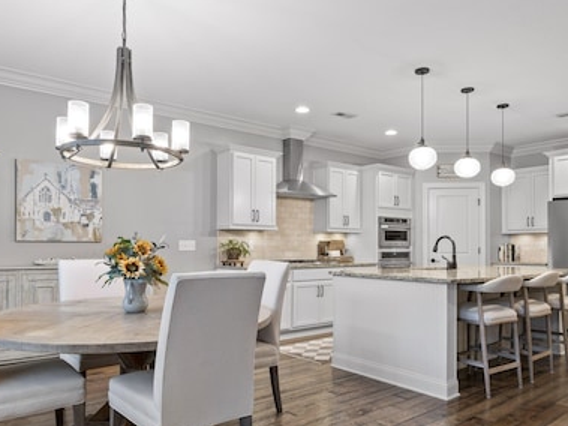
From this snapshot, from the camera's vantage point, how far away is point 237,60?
398 cm

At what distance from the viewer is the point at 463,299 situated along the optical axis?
159 inches

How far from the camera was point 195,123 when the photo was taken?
5513mm

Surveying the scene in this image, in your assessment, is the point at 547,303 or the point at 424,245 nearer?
the point at 547,303

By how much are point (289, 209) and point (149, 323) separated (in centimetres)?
431

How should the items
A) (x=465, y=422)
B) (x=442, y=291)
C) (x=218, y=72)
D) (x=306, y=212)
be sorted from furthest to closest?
(x=306, y=212)
(x=218, y=72)
(x=442, y=291)
(x=465, y=422)

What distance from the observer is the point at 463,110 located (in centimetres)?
536

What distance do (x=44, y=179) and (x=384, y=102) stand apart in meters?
3.41

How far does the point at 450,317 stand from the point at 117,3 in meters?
3.04

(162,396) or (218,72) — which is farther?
(218,72)

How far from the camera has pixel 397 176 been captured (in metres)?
7.16

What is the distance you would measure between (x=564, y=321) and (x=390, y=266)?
1.67 meters

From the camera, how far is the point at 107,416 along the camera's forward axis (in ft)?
8.81

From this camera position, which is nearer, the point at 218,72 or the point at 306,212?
the point at 218,72

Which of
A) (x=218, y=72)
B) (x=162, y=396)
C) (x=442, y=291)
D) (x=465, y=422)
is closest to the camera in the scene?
(x=162, y=396)

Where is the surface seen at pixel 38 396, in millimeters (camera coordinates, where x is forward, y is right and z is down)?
(2100, -1087, 815)

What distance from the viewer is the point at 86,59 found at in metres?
3.95

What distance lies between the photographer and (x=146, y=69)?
164 inches

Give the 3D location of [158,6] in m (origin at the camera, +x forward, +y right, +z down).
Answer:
(3.11, -0.79, -1.29)

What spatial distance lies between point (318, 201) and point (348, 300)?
8.86ft

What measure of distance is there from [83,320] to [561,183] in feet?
20.0

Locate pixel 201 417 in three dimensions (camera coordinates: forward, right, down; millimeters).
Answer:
(1971, -344, 859)

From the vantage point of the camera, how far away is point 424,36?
350cm
